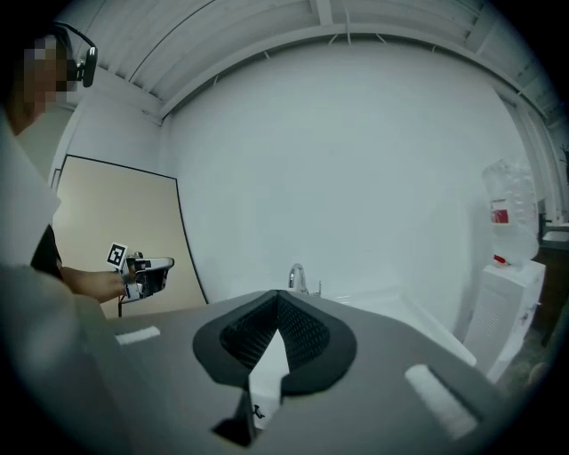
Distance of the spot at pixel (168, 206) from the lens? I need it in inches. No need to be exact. Roughly 34 inches.
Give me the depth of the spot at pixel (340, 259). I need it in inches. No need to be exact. Roughly 24 inches.
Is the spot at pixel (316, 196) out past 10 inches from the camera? Yes.
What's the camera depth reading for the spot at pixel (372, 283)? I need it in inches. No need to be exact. Roughly 23 inches.
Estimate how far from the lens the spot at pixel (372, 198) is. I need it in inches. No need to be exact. Roughly 23 inches.
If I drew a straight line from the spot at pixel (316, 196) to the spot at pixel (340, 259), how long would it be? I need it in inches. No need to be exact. Roughly 13 inches.
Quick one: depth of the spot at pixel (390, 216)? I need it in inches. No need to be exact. Roughly 22 inches.
